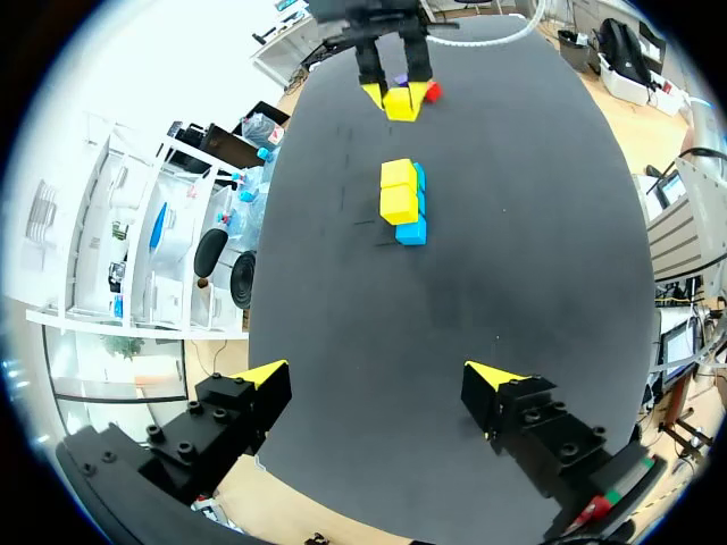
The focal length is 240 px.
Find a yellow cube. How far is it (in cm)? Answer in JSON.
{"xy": [398, 204], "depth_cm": 22.4}
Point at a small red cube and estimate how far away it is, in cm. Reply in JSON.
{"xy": [433, 95], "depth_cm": 31.2}
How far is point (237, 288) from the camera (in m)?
1.13
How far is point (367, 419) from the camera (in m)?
0.30
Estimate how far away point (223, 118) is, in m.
1.55
